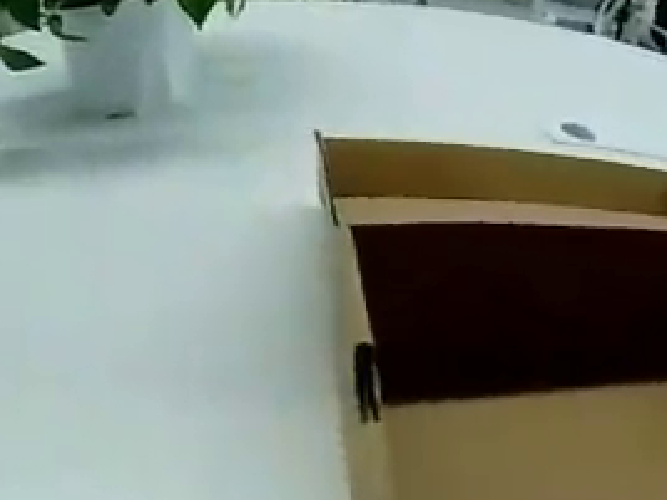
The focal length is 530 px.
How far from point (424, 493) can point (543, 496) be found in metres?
0.052

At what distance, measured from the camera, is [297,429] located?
233 mm

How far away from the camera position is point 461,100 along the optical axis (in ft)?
1.832

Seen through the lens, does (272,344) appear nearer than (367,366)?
No

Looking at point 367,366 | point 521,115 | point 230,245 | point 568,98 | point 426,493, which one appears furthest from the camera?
point 568,98

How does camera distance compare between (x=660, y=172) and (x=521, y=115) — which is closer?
(x=660, y=172)

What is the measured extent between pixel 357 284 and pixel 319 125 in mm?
342

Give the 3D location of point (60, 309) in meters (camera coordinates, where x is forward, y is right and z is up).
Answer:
(0.293, -0.170, -0.030)

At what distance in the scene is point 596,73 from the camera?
72.5 centimetres

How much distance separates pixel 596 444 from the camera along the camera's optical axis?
21.5 centimetres

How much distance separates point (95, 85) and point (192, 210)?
0.772 ft

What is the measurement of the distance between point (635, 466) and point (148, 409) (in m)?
0.238

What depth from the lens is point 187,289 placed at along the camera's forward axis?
307 mm

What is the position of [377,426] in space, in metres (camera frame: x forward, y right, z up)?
(0.133, 0.011, -0.046)

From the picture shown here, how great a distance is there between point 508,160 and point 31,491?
356 millimetres

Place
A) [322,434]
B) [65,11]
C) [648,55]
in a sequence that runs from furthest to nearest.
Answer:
[648,55] → [65,11] → [322,434]

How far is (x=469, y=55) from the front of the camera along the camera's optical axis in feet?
2.311

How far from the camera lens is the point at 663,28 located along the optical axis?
2486 mm

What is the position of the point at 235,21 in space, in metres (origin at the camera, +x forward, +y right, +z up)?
(0.836, -0.176, 0.396)

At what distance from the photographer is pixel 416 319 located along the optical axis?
22.6 cm

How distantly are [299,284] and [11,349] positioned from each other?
0.599 feet

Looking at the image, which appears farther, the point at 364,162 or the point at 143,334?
the point at 364,162

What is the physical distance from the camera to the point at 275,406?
0.797 ft
